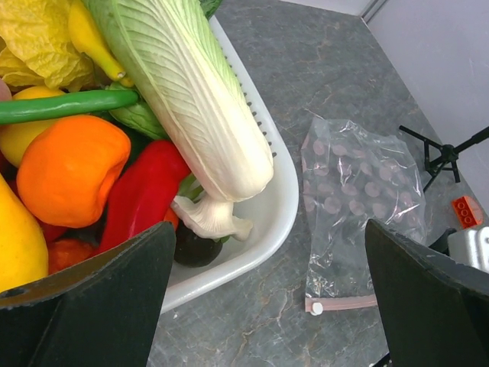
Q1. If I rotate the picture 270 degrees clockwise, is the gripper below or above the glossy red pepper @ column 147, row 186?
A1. Above.

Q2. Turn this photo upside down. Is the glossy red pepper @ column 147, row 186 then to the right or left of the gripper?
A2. Right.

